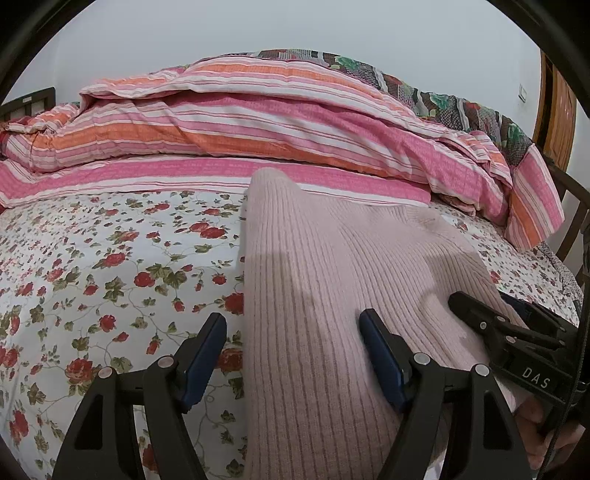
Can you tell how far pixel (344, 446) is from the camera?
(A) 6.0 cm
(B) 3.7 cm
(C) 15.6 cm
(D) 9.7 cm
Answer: (A) 6.0 cm
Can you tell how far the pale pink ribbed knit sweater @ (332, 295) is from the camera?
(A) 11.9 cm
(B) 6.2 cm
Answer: (A) 11.9 cm
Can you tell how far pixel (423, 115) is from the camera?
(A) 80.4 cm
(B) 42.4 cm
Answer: (B) 42.4 cm
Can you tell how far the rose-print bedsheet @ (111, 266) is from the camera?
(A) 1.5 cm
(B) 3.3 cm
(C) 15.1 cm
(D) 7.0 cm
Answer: (C) 15.1 cm
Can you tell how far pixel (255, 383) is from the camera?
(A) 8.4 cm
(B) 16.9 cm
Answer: (A) 8.4 cm
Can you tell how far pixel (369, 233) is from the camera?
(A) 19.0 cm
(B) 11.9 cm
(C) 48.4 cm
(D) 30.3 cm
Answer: (A) 19.0 cm
